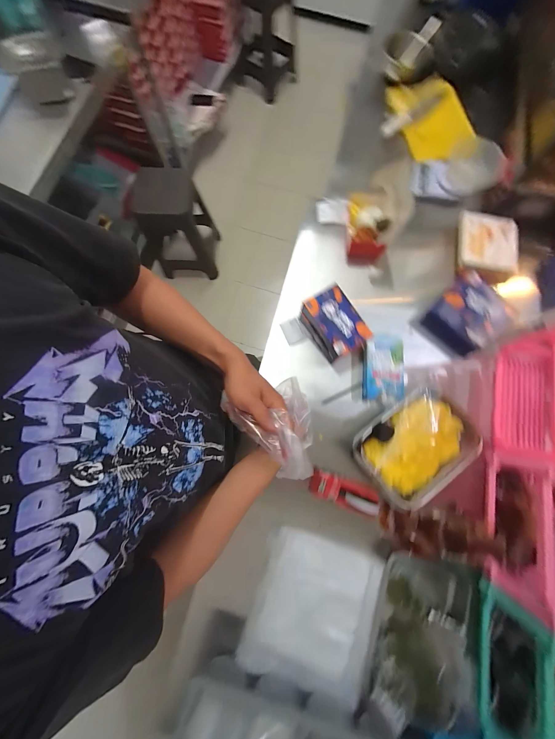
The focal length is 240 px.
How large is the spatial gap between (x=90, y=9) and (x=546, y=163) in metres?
1.734

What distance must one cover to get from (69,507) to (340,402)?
0.731 m

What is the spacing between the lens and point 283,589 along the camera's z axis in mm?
603

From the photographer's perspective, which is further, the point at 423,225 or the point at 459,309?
the point at 423,225

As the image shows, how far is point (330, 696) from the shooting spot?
21.26 inches

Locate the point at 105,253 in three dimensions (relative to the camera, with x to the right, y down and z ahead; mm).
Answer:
(-207, -141, 295)

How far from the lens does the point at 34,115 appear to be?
37.38 inches

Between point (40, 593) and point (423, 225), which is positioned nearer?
point (40, 593)

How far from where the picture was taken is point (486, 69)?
0.888 metres

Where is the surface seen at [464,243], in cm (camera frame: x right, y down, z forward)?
(57.6, -39.2, 74.1)

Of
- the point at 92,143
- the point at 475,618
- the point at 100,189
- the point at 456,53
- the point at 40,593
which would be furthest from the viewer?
the point at 92,143

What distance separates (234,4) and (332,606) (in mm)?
3065

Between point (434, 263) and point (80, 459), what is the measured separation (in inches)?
52.33

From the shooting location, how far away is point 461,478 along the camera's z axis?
29.52 inches

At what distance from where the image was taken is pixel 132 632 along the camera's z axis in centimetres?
27.7

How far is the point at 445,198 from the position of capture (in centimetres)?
81.6

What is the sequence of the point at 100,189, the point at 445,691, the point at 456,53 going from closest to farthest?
the point at 445,691
the point at 456,53
the point at 100,189

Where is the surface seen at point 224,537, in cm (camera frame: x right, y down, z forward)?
(-8.4, 26.7, 39.2)

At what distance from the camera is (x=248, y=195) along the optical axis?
201.7 cm

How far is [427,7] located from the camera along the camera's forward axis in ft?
3.346

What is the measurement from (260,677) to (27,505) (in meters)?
0.735

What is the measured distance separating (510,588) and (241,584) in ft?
2.034

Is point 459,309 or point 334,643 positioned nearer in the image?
point 334,643
